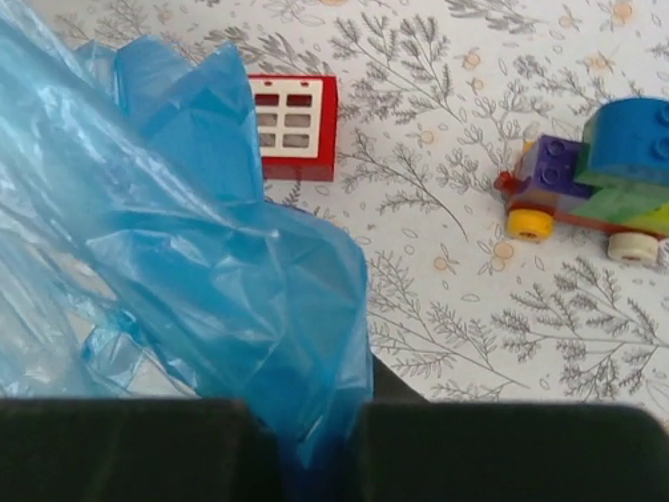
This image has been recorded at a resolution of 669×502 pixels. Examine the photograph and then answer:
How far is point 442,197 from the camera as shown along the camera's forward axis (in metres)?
0.358

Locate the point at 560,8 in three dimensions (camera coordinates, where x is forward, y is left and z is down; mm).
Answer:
(382, -166, -178)

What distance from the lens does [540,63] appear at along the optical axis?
374 mm

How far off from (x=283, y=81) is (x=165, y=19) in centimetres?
13.0

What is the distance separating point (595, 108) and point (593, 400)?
0.646 ft

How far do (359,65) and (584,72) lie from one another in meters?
0.160

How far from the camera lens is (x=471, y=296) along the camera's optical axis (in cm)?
34.4

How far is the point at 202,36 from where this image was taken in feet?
1.289

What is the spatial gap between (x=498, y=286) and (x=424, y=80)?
6.12 inches

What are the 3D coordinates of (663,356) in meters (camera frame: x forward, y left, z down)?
(0.331, -0.206, 0.066)

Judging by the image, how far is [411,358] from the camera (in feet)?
1.110

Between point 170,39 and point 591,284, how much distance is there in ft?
1.145

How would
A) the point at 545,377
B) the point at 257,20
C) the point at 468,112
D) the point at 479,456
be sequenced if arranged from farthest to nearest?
the point at 257,20
the point at 468,112
the point at 545,377
the point at 479,456

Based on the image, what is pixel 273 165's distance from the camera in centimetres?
34.5

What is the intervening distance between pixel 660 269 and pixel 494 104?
0.155 m

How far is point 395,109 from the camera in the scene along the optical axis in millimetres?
373

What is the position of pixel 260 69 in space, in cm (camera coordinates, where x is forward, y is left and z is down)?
(38.5, 5.5, -13.5)

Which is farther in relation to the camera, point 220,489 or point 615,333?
point 615,333

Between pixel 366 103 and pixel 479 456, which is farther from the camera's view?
pixel 366 103

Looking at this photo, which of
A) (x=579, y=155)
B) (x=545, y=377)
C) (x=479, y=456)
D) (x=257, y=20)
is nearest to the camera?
(x=479, y=456)

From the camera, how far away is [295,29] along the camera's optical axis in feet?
1.279

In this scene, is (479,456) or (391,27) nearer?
(479,456)

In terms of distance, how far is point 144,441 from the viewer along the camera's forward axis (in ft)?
0.106
